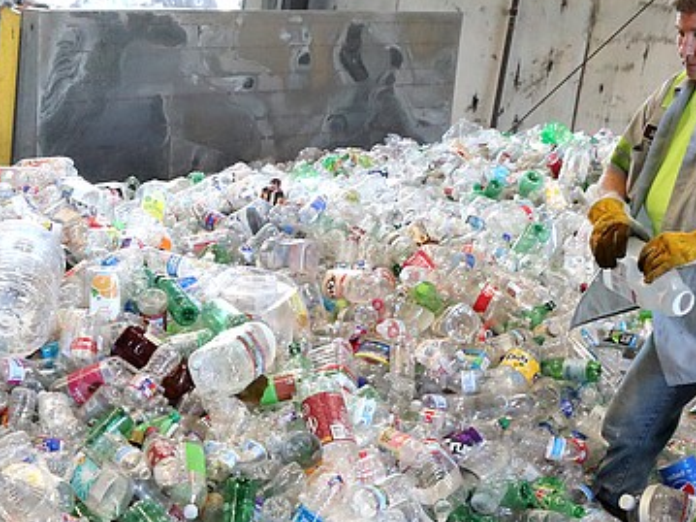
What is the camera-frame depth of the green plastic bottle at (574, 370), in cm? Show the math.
Edge pixels: (540, 368), (601, 372)
Physical span across the line of sight ~ 20.9 cm
Apparent span = sqrt((601 - 540)**2 + (372 - 368)**2) = 61 px
Focal length ~ 1170 px
Depth = focal length * physical span / apparent span = 1170 * 20.9 / 61 = 400.9 cm
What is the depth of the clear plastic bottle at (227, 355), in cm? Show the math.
Edge pixels: (194, 390), (274, 332)
Physical span across the line of sight ~ 27.8 cm
Apparent span = sqrt((274 - 194)**2 + (390 - 332)**2) = 99 px
Depth = focal length * physical span / apparent span = 1170 * 27.8 / 99 = 328.5 cm
